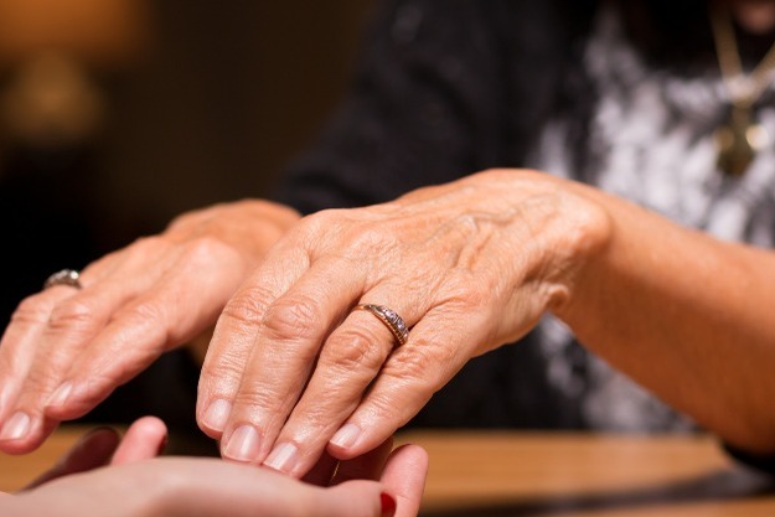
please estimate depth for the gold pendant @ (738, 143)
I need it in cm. 83.5 cm
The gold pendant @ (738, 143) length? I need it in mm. 32 mm
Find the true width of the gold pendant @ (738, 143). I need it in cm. 2.2 cm
